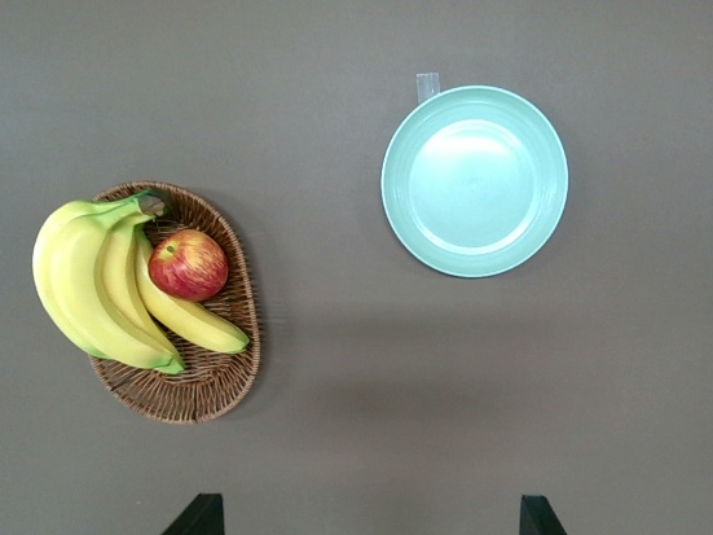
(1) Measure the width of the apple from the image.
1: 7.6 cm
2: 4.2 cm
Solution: 1
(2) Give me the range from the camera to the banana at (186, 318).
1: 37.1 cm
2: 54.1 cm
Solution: 2
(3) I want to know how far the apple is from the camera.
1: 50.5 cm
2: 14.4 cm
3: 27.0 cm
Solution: 1
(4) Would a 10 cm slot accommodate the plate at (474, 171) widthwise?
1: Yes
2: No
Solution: 2
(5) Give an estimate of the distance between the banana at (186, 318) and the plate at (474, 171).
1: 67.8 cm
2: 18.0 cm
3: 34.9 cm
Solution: 3
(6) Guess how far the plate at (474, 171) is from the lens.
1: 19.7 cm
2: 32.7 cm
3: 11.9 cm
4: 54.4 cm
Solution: 4
